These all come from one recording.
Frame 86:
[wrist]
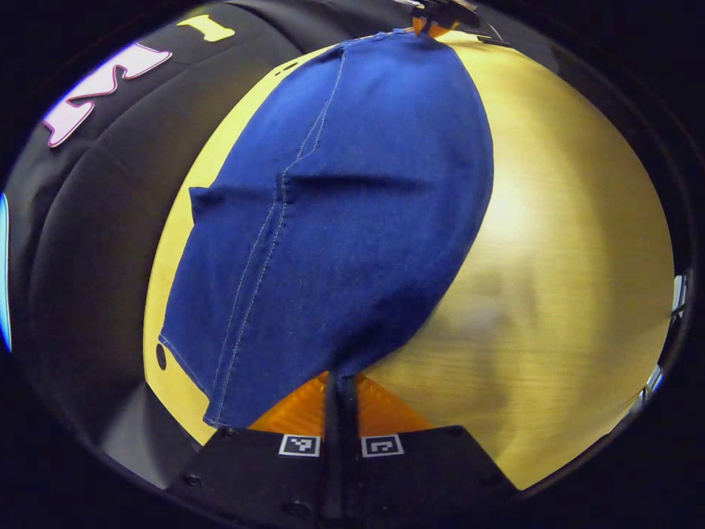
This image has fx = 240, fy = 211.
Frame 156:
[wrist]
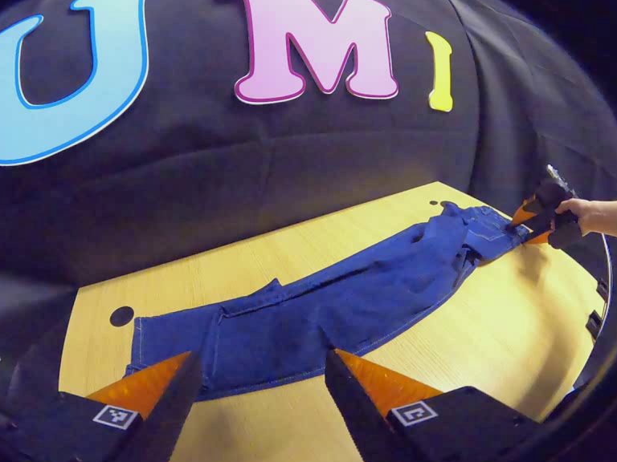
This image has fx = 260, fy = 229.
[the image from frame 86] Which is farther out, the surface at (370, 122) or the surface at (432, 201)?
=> I think the surface at (370, 122).
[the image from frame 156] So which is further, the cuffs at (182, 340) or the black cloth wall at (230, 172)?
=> The black cloth wall, it's more distant.
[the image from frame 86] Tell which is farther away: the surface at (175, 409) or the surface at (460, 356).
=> The farther one is the surface at (175, 409).
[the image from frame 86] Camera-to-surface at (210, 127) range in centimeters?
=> I'd say 41.2 cm.
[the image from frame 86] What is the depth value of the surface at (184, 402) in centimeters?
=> The depth is 23.2 cm.
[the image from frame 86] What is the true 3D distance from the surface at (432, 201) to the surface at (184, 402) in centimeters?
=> Approximately 43.6 cm.
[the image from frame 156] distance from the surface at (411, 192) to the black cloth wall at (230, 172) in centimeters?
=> Roughly 57.2 cm.
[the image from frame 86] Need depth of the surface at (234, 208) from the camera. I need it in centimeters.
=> Approximately 25.0 cm.
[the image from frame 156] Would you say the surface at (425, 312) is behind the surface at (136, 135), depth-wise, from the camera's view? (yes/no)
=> yes
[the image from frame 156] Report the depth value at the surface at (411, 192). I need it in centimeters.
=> It's about 75.1 cm away.
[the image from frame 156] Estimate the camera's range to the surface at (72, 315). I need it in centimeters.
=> The depth is 31.4 cm.
